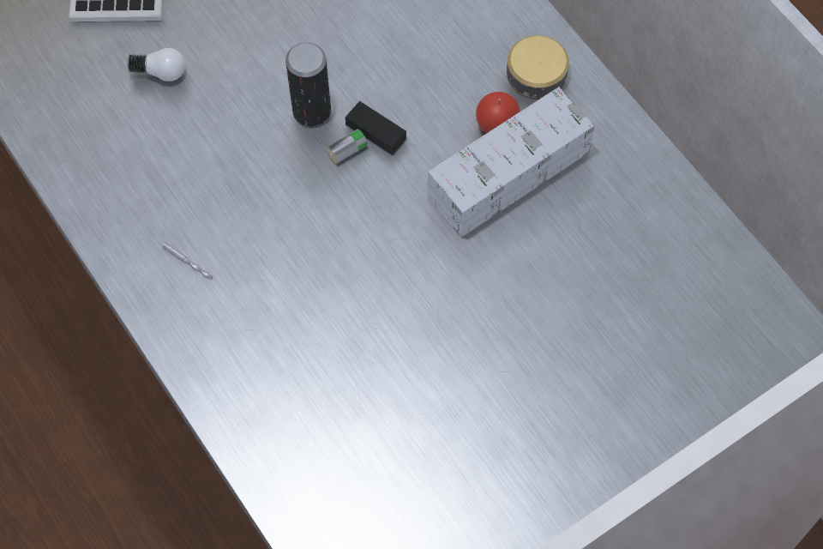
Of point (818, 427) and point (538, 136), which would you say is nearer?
point (818, 427)

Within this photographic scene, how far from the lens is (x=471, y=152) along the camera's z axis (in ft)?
6.57

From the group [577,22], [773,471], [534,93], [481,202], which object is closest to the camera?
[773,471]

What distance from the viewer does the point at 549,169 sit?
2.04 m

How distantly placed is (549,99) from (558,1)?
23.26 inches

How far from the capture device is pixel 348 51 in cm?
215.3

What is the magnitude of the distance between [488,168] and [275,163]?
29.7cm

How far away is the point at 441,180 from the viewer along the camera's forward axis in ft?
6.51

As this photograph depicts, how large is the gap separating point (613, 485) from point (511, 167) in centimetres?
42.9

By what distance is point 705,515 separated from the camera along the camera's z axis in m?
1.55

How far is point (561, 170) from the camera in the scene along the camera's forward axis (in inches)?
81.39

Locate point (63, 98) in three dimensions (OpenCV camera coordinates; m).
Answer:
(-0.483, -0.244, 2.122)

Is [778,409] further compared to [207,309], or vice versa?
[207,309]

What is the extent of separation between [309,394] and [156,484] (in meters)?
0.98

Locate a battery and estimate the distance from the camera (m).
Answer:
[346, 146], 2.060 m

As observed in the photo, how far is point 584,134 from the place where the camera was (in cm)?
201.8

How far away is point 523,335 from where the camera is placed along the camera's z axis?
1.97 m

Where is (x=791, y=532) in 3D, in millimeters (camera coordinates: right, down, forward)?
(566, 383, 2278)

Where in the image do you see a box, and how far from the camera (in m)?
(509, 161), 1.995 m
